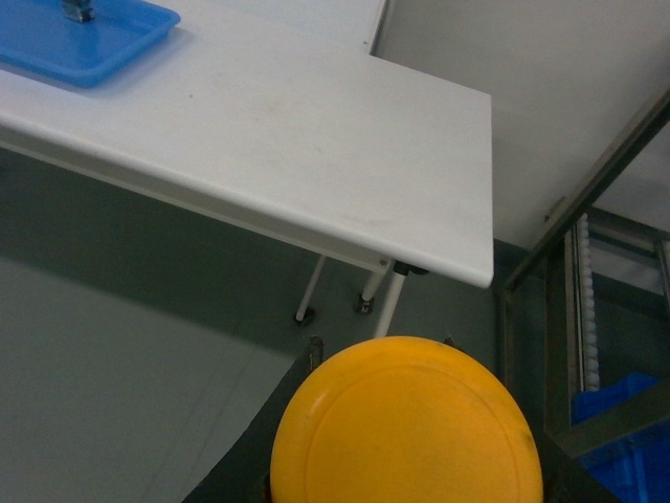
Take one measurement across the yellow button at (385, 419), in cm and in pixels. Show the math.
Real size ≈ 4.0 cm
Edge pixels: (282, 419), (525, 419)
Size in pixels = 525 - 282 = 243 px
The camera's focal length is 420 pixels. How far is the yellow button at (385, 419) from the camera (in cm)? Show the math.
Distance from the camera = focal length * real size / size in pixels = 420 * 4.0 / 243 = 6.9 cm
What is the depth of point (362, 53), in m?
0.791
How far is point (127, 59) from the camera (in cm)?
57.1
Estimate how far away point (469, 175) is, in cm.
61.4
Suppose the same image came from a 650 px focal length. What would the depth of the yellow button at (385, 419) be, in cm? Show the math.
Distance from the camera = focal length * real size / size in pixels = 650 * 4.0 / 243 = 10.7 cm
